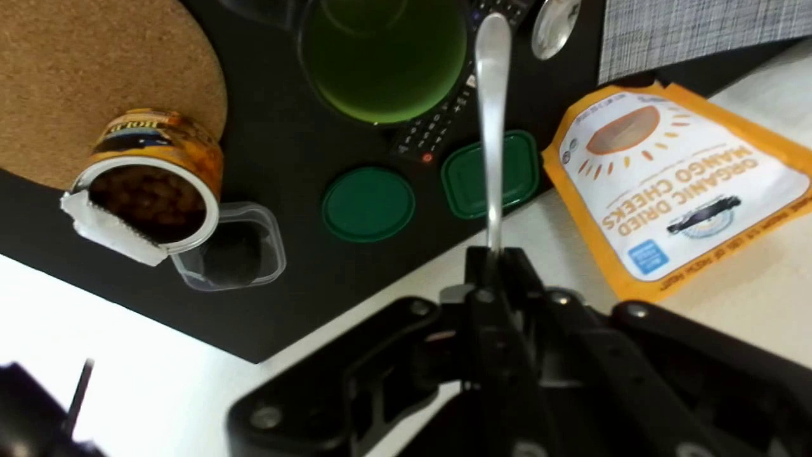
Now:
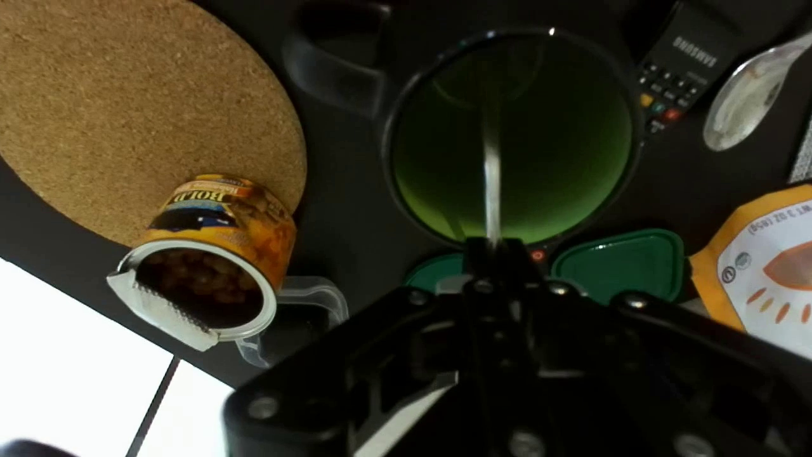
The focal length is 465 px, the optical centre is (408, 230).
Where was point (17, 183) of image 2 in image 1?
out of view
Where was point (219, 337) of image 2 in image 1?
[168, 251]
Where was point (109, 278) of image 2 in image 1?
[63, 199]
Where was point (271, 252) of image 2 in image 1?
[207, 168]
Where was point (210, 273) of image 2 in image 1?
[151, 197]
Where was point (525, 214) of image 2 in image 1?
[406, 100]
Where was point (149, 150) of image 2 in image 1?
[77, 89]
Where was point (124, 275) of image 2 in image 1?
[77, 195]
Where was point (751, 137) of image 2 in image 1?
[565, 48]
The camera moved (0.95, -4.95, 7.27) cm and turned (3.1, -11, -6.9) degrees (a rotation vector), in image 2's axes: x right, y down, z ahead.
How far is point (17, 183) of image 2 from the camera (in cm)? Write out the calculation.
Match in image 1: out of view, so can't triangulate
Estimated depth ≈ 30.2 cm
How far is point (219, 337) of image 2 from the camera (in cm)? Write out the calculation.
Match in image 1: (168, 251)
Lens distortion: small
Corrected for the turn = (168, 251) rotated by (-3.1, 11, 6.9) degrees = (269, 252)
Disparity in y = 252 − 337 = -85 px
Pixels from centre = 252 − 230 = 22 px
Depth = (focal length × move down − pixels from centre × move ahead) / disparity = (465 × (-4.95) − 22 × 7.27) / (-85) = (-2301.75 − 159.94) / (-85) = -2461.69 / (-85) = 29.0 cm
